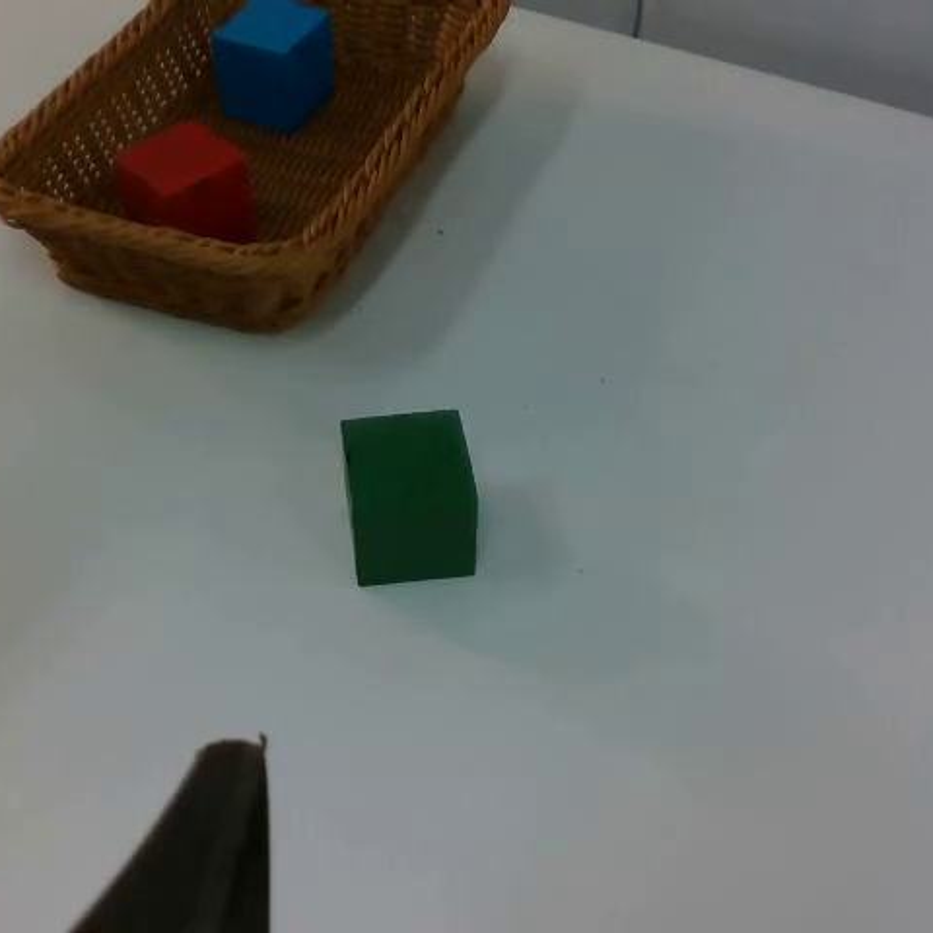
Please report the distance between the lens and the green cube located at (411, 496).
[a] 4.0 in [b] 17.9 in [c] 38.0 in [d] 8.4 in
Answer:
b
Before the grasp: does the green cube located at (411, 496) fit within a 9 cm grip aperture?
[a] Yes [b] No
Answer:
a
